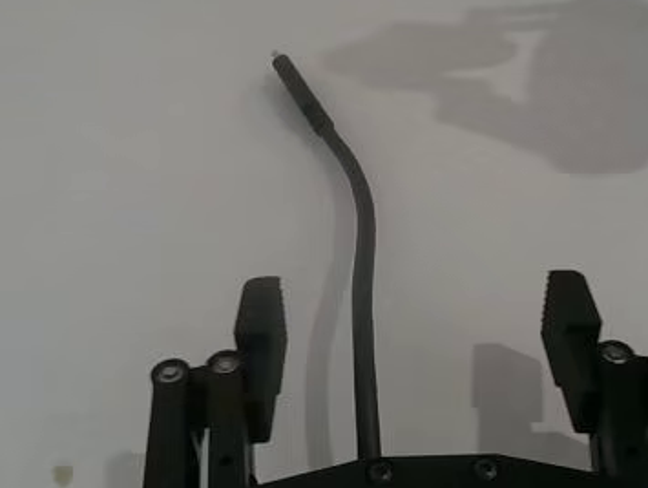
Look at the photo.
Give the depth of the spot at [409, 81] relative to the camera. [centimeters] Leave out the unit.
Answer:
25.2
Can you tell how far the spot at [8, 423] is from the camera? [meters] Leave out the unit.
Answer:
0.191
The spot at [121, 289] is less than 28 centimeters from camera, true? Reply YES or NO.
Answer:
YES.
